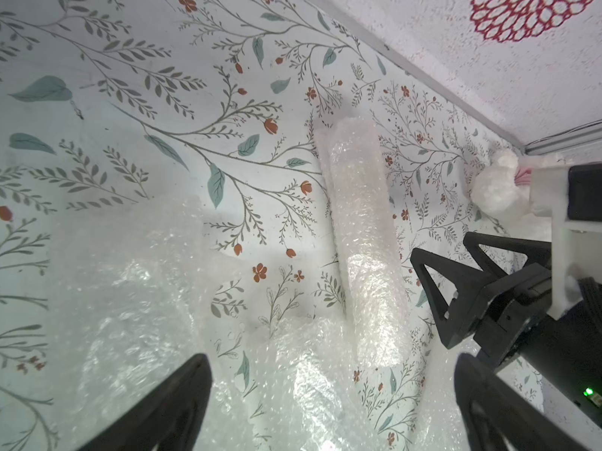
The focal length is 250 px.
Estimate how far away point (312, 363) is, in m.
0.198
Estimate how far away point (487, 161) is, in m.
0.529
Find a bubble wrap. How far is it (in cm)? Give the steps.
Position in the image: (347, 144)
Endpoints: (336, 248), (395, 237)
Size in pixels = √((395 − 336)² + (248 − 237)²) = 60 px
True size ≈ 7.0 cm
Distance from the camera = focal length × true size / size in pixels = 250 × 7.0 / 60 = 29.2 cm
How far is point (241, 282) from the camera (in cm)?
24.5
